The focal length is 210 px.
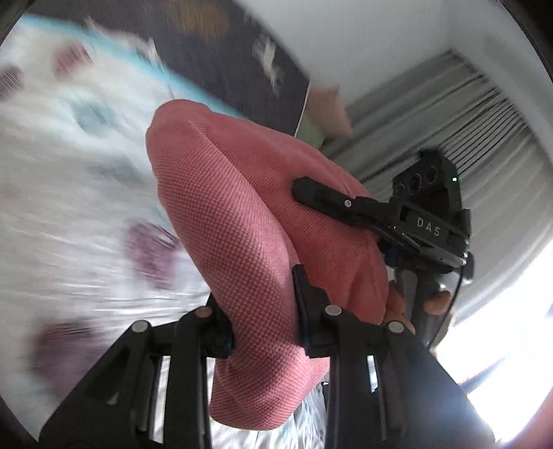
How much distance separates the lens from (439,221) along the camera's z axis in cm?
9.1

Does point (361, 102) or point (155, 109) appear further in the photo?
point (361, 102)

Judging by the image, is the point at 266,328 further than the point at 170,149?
No

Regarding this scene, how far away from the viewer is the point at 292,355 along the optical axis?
0.255 ft

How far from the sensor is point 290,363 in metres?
0.077

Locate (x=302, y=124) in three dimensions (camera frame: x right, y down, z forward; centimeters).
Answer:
(15.9, -44.7, 91.7)

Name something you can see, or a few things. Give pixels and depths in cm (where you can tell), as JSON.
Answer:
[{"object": "fine white dot weave", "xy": [249, 221], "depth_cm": 9.5}, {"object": "bright window", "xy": [512, 338]}, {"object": "dark patterned headboard", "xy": [235, 55], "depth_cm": 53.0}]

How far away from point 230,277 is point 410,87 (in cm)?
159.7

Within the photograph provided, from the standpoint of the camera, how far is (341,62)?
88.1 cm

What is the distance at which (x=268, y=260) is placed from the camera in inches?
3.57

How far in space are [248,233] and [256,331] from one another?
0.042 metres

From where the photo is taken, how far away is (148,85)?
0.341 meters

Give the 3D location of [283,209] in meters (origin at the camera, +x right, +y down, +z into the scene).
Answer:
(0.010, -0.006, 0.133)

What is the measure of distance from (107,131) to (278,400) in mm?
437

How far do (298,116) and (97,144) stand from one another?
31.79 inches

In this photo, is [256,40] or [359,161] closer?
[256,40]

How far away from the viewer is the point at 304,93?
85.8cm

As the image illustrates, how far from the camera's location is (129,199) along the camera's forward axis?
27.8 cm
